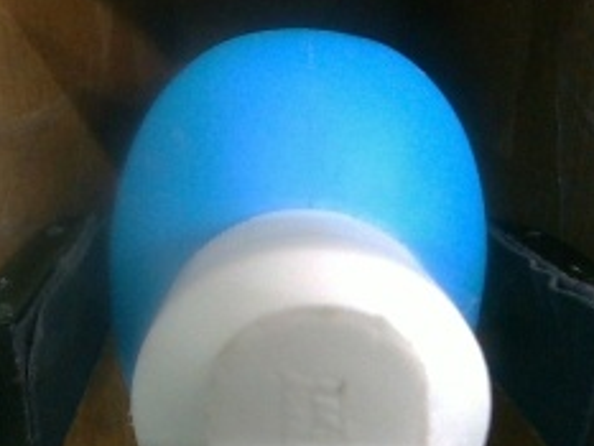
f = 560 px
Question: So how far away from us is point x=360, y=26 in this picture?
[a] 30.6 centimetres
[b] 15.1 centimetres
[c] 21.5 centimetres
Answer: [c]

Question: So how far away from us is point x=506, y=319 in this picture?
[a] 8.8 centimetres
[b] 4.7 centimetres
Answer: [a]

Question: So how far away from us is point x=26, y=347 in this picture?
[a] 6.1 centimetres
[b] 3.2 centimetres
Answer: [a]

